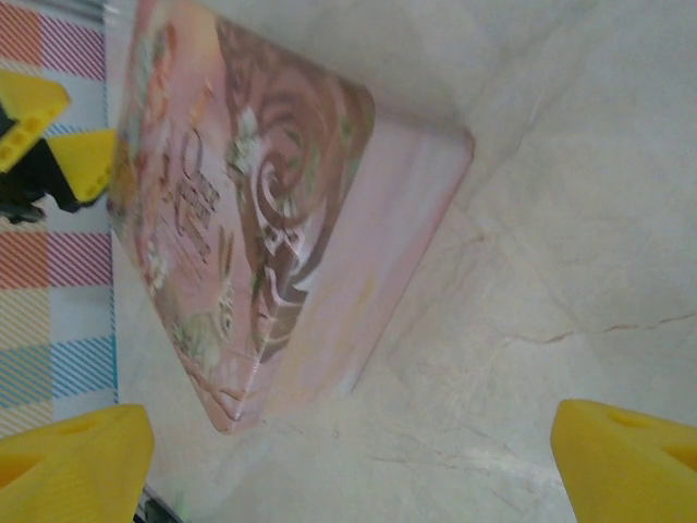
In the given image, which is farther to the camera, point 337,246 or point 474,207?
point 474,207

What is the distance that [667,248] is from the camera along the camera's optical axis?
0.146 metres

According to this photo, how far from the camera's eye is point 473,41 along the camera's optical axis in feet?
0.648

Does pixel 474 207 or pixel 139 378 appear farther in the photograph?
pixel 139 378

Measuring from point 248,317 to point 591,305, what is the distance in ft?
0.460

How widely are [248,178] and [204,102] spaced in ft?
0.206

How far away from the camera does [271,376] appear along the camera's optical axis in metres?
0.199

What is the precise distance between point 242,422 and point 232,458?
211 millimetres

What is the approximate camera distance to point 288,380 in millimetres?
211

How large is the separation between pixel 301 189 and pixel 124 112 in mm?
226

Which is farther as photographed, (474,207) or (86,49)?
(86,49)

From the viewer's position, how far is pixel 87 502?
0.074 meters

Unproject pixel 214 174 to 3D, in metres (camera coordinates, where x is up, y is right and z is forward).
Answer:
(0.044, -0.064, 0.212)

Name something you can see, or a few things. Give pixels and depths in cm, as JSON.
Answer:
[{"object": "tin", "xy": [263, 218], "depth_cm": 17.7}]

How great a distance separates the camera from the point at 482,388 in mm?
199

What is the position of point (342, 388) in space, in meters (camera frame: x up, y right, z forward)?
(-0.075, -0.001, 0.257)

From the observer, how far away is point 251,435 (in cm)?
35.9

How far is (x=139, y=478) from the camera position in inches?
3.58
